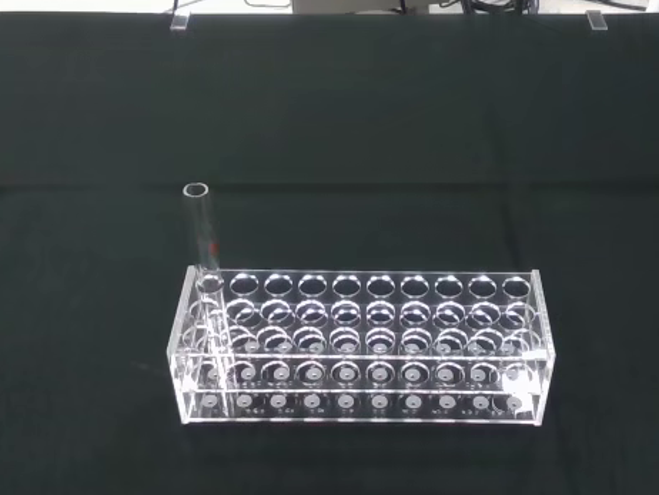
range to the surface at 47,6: 264 centimeters
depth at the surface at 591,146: 86 centimeters
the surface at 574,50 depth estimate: 100 centimeters
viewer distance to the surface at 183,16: 108 centimeters
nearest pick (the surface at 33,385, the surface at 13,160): the surface at 33,385
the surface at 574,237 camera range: 76 centimeters
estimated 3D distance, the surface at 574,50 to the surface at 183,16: 47 centimeters
